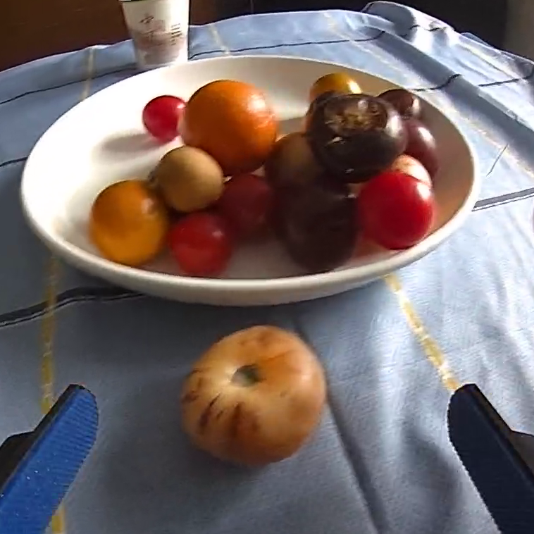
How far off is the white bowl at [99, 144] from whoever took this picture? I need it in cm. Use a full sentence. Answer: Along the camera's viewing axis, the white bowl at [99, 144] is 26 cm out.
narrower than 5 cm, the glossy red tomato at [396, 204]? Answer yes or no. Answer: yes
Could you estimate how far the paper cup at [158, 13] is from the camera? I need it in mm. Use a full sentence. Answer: The z-distance from the camera to the paper cup at [158, 13] is 355 mm.
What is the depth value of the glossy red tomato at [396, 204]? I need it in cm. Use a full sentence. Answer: The estimated depth of the glossy red tomato at [396, 204] from the camera is 15 cm.
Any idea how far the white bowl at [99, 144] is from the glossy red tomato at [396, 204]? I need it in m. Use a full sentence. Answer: Going straight from the white bowl at [99, 144] to the glossy red tomato at [396, 204] covers 0.20 m.
